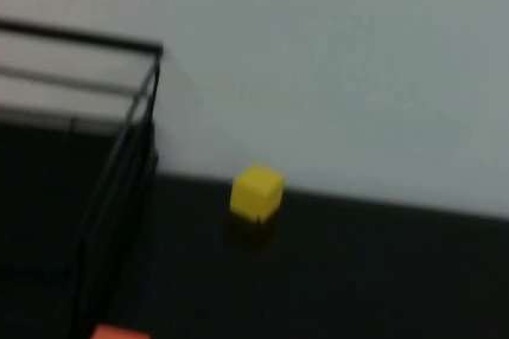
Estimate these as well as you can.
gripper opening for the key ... No key visible.
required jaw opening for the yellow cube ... 2.0in.
